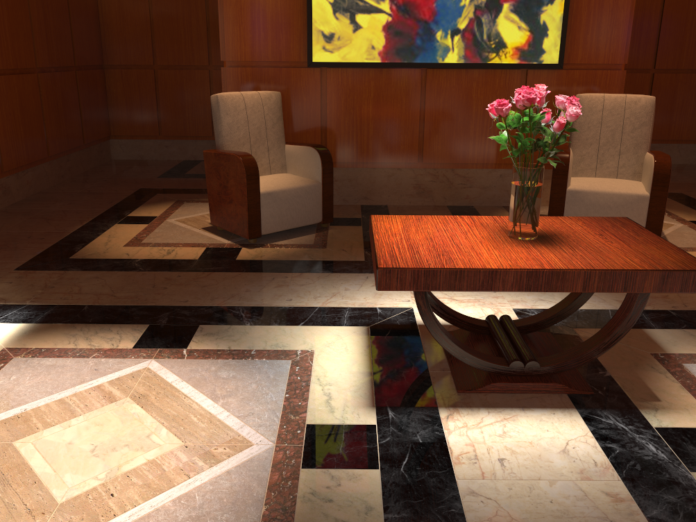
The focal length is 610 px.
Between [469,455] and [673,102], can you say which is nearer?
[469,455]

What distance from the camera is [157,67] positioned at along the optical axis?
693 centimetres

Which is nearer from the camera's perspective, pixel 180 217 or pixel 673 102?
pixel 180 217

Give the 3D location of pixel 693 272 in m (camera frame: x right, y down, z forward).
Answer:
(1.18, 0.04, 2.10)

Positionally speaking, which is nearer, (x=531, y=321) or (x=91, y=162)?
(x=531, y=321)

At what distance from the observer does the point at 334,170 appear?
5119 millimetres

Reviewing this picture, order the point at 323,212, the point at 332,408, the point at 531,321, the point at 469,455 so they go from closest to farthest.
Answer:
1. the point at 469,455
2. the point at 332,408
3. the point at 531,321
4. the point at 323,212

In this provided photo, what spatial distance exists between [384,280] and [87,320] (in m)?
1.62

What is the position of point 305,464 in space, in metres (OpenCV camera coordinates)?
(-0.13, 0.64, 1.95)

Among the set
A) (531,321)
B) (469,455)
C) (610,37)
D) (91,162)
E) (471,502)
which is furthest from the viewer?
(91,162)

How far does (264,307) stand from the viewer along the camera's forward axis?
312cm

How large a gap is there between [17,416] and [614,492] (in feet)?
6.51

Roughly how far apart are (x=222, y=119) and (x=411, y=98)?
156 centimetres

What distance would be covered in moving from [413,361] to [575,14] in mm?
3466

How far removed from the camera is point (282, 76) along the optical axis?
4.84m

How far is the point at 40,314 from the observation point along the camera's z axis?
302 centimetres

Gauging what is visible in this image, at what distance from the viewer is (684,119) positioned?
7079 mm

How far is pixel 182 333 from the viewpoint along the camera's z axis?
283cm

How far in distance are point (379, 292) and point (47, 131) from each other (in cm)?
400

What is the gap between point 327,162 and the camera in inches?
172

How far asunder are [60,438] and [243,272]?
1658mm

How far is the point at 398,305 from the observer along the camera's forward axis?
3155mm

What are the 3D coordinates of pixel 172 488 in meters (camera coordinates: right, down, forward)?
(-0.52, 0.67, 1.84)
